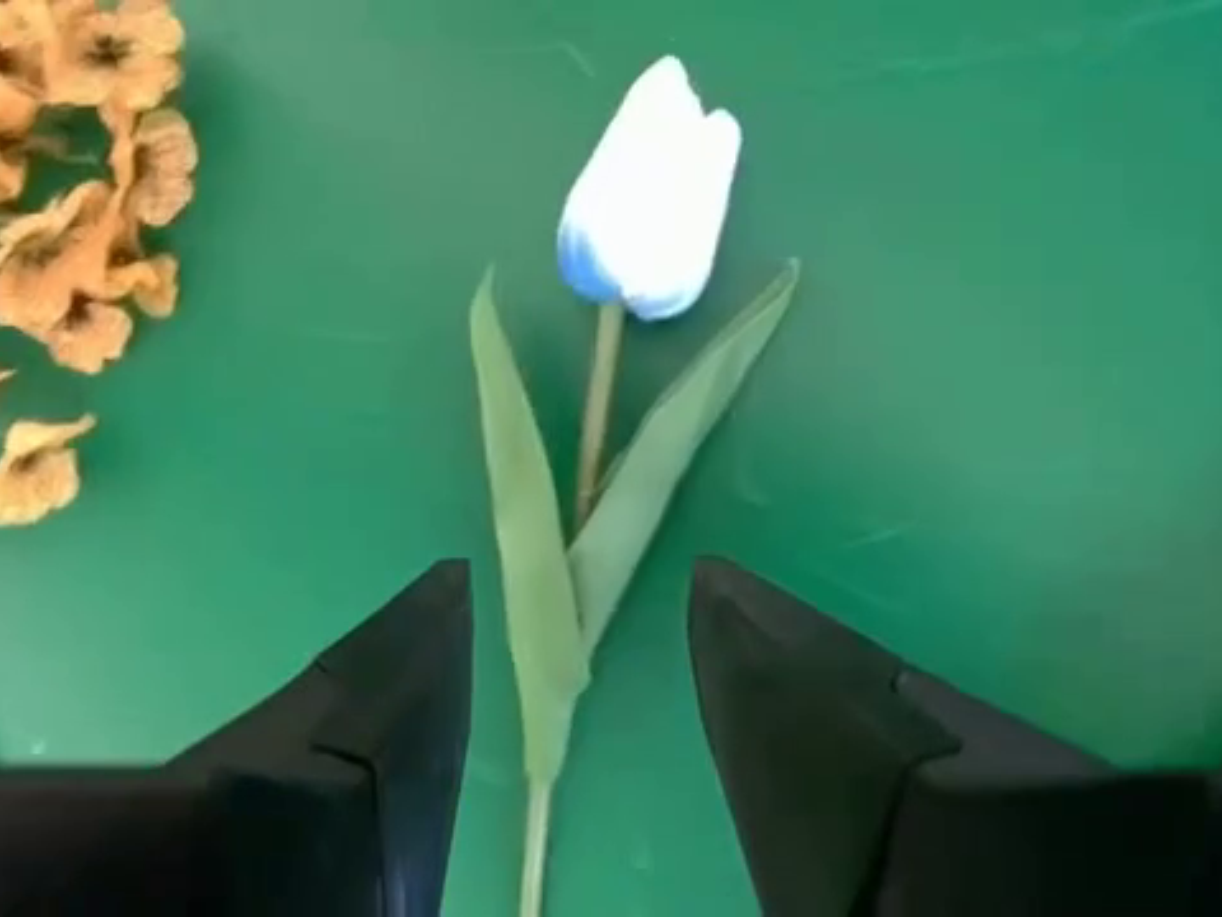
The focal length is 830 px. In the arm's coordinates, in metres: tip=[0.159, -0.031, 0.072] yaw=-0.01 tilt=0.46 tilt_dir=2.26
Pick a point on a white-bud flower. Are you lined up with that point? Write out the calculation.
White-bud flower: pixel (647, 187)
Going straight down, the gripper lands at: (663, 533)
Gap right in the picture ≈ 0.000 m
Gap up in the picture ≈ 0.069 m
Picture right, in the arm's axes = (cos(yaw), sin(yaw)) = (cos(-0.01), sin(-0.01)) = (1.000, -0.010)
Picture up, in the arm's axes = (-sin(yaw), cos(yaw)) = (0.010, 1.000)
Move = gap right × picture right + gap up × picture up = 0.000 × (1.000, -0.010) + 0.069 × (0.010, 1.000) = (0.001, 0.069) m
Goal = tip + move = (0.159, -0.031) + (0.001, 0.069) = (0.160, 0.038) m
Distance to move = √(0.001² + 0.069²) = 0.069 m
Lined up (within 0.02 m)? 0.069 ≥ 0.02, so no
